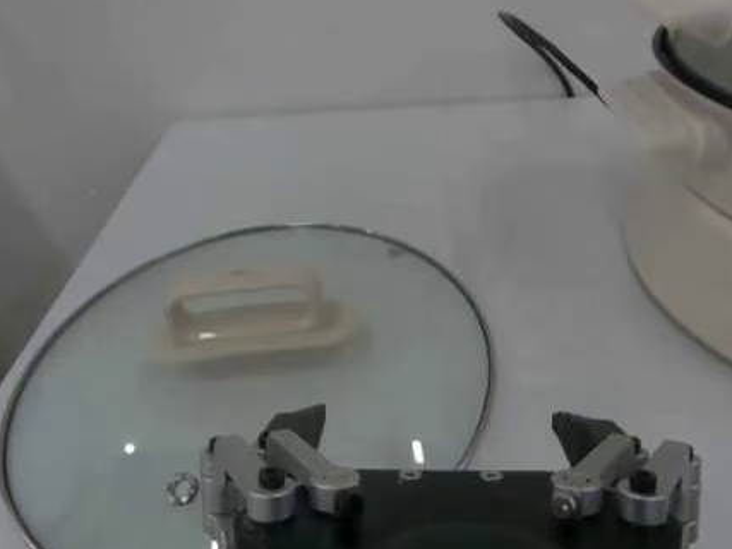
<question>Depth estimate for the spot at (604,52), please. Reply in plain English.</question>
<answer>Estimated at 60.1 centimeters.</answer>
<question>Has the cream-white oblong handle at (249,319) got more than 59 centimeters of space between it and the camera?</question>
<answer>nope</answer>
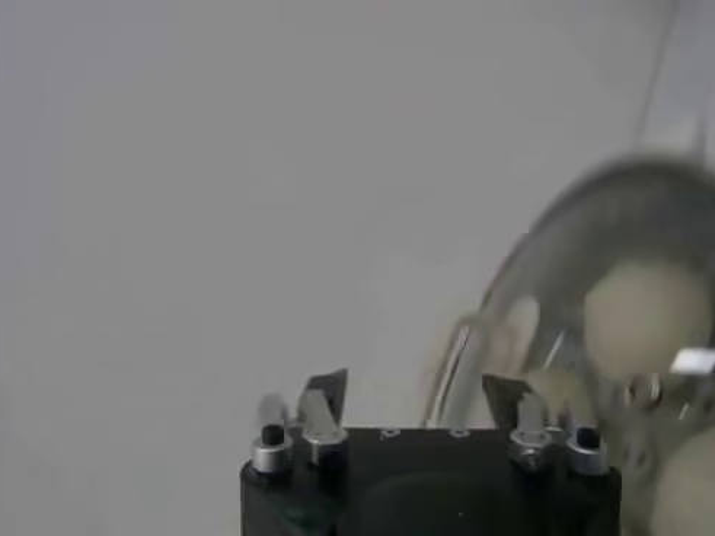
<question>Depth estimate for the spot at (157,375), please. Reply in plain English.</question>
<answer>Estimated at 53.5 centimeters.</answer>
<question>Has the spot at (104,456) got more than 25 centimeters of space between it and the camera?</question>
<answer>yep</answer>
